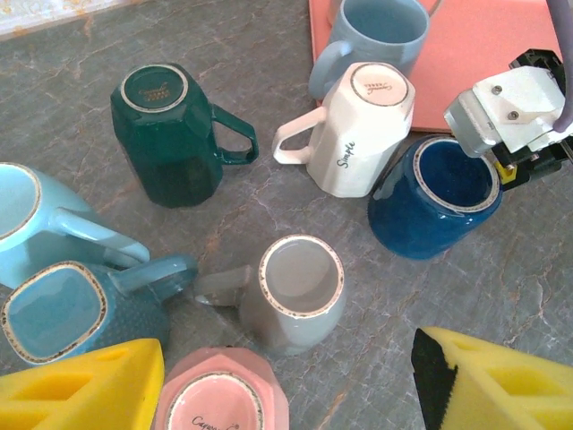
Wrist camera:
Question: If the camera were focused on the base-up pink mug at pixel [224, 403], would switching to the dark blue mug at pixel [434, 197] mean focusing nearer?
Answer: no

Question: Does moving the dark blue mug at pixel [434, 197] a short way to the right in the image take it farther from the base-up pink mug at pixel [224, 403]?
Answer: yes

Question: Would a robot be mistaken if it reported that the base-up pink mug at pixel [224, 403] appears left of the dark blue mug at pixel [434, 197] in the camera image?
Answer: no

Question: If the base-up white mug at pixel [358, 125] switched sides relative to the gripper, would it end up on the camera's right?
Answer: no

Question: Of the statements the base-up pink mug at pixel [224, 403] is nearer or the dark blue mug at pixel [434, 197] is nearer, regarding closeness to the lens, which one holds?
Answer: the base-up pink mug is nearer

